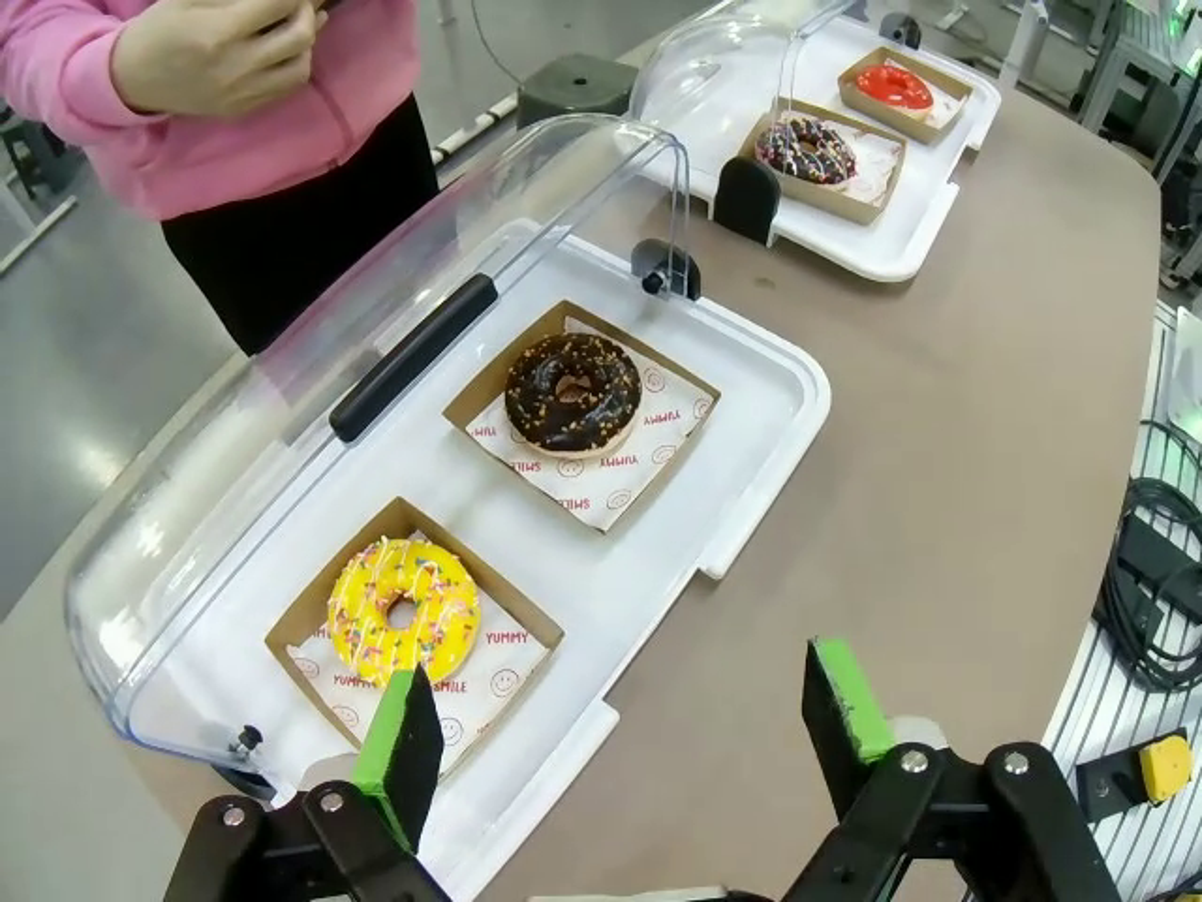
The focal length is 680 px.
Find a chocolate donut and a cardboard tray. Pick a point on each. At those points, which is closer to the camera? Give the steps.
Chocolate donut: pixel (573, 386), depth ≈ 45.4 cm
Cardboard tray: pixel (915, 130), depth ≈ 61.3 cm
Compare the depths: 45.4 < 61.3
Closer to the camera: chocolate donut
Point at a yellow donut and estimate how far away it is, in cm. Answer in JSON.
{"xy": [395, 572], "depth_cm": 39.4}
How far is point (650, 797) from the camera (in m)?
0.364
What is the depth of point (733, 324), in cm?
48.8
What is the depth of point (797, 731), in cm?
37.8
